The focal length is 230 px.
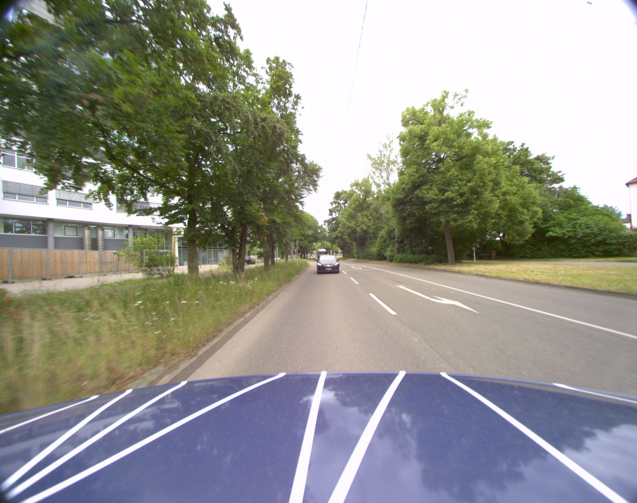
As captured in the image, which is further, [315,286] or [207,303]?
[315,286]

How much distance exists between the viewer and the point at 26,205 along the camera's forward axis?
26681mm

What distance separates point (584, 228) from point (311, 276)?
76.7ft

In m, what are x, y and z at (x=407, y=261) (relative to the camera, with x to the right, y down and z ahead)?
(9.50, 1.03, 24.28)

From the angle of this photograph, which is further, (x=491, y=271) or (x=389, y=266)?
(x=389, y=266)

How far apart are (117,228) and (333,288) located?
127 ft

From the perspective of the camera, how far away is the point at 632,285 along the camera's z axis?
815 cm

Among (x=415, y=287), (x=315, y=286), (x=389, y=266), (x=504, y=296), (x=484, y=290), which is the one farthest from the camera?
(x=389, y=266)

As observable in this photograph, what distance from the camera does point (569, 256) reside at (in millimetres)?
20582

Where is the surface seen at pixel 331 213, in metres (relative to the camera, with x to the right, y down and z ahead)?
(3.12, -8.58, 53.72)

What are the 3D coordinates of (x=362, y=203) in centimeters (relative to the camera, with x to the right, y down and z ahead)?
(707, -766, 3698)

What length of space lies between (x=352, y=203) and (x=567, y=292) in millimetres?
31681

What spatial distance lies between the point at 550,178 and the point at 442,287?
26260mm

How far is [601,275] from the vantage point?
35.5 feet

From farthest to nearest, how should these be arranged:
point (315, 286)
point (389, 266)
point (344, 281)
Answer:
point (389, 266) → point (344, 281) → point (315, 286)

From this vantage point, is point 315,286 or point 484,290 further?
point 315,286

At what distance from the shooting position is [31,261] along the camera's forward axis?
1590 centimetres

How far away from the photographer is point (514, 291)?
8833 millimetres

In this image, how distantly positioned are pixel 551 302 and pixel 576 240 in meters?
20.2

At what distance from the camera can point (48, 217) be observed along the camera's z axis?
1101 inches

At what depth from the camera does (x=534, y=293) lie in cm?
834

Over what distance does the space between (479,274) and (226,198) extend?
561 inches

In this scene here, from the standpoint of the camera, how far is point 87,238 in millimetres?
31082
